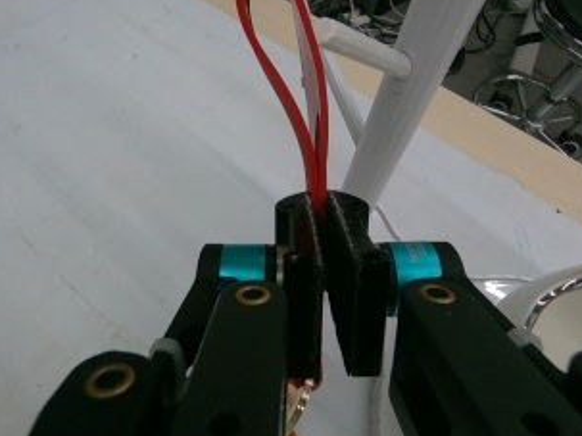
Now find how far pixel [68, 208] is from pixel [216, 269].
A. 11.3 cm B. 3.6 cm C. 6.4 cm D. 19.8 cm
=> D.
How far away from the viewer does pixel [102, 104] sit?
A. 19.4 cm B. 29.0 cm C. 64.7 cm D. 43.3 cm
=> B.
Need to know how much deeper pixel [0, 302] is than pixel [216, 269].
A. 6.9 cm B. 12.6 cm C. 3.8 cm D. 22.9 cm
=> B.
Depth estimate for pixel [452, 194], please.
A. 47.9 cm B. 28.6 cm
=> B.
